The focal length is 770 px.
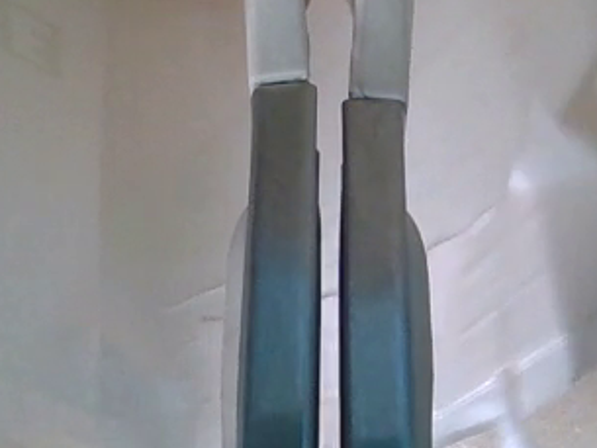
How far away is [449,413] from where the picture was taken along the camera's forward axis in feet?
0.829

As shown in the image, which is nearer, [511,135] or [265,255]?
[265,255]

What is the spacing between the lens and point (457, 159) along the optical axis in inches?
9.79

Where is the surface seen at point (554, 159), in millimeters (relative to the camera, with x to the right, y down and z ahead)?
(78, -20, 232)

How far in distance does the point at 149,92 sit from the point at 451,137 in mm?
123

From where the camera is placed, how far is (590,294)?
0.751 ft

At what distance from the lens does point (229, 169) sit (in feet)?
0.955

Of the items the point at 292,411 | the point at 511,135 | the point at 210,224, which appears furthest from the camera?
the point at 210,224

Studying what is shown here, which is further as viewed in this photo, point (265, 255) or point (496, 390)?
point (496, 390)

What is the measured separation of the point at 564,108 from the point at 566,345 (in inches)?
2.85

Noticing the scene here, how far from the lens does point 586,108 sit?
228 millimetres

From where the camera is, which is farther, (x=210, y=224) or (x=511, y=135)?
(x=210, y=224)

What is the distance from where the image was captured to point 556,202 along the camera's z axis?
0.233 metres

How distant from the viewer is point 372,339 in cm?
8.2

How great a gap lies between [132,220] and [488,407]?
0.488ft

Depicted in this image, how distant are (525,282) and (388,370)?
170 mm

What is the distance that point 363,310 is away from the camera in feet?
0.272

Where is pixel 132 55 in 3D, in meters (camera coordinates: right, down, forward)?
(-0.065, -0.066, 0.306)

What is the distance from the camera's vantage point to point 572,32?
0.757ft

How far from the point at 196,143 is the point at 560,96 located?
0.135 meters

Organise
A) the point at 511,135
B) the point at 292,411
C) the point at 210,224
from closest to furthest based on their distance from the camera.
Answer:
the point at 292,411
the point at 511,135
the point at 210,224

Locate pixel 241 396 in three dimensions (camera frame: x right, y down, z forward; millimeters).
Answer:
(-6, 18, 79)

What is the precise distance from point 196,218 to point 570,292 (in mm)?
138
